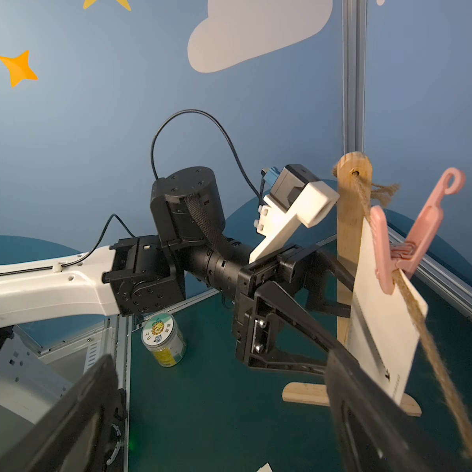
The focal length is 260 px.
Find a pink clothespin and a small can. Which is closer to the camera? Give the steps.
Pink clothespin: at (394, 256), depth ≈ 16.2 cm
Small can: at (161, 333), depth ≈ 59.8 cm
Depths: 16.2 < 59.8
Closer: pink clothespin
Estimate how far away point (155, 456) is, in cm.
50.8
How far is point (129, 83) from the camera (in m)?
0.496
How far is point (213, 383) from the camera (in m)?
0.580
